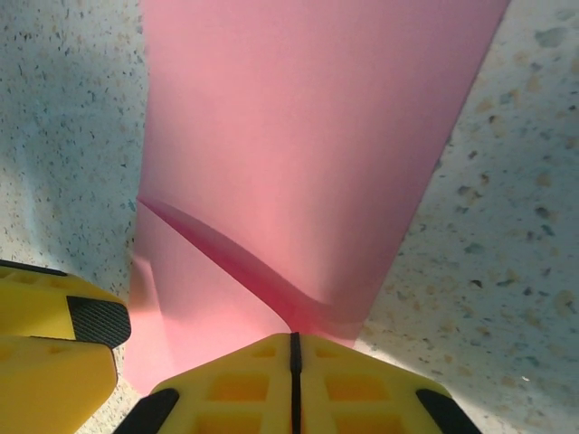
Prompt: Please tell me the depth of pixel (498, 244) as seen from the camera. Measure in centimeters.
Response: Approx. 7.6 centimetres.

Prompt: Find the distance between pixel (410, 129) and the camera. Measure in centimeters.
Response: Approx. 8.0 centimetres.

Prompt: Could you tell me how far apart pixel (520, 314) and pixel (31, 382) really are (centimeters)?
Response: Approx. 11.7 centimetres.

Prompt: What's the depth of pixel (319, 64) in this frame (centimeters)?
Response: Approx. 8.8 centimetres.

